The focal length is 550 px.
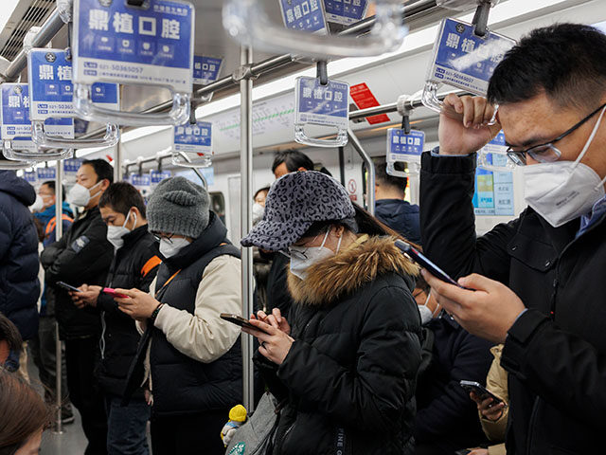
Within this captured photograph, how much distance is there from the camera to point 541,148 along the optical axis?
1.18 m

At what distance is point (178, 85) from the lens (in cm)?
125

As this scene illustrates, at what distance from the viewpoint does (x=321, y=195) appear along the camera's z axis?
1.89 metres

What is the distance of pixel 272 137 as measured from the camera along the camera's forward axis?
5625 mm

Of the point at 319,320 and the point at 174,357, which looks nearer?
the point at 319,320

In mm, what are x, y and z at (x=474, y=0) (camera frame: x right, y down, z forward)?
(445, -587, 1417)

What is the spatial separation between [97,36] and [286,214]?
0.88m

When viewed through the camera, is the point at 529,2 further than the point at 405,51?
No

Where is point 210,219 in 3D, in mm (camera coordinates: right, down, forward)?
(-470, -41, 2787)

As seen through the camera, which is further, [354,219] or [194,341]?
[194,341]

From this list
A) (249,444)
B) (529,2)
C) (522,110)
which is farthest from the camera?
(529,2)

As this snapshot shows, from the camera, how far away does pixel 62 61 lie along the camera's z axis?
6.03 feet

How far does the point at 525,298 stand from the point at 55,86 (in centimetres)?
157

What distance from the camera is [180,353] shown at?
2.51 meters

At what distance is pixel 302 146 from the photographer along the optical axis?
573 cm

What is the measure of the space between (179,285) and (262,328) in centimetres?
94

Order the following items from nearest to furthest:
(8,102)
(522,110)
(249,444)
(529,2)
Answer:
(522,110), (249,444), (8,102), (529,2)

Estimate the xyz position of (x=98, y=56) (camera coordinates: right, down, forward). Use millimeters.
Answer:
(-444, -372, 1191)

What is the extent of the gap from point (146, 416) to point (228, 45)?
2.06 meters

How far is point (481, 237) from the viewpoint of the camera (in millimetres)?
1568

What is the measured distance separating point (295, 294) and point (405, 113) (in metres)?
1.24

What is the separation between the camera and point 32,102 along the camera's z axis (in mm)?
1785

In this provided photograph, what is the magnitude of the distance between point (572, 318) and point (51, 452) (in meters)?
4.33
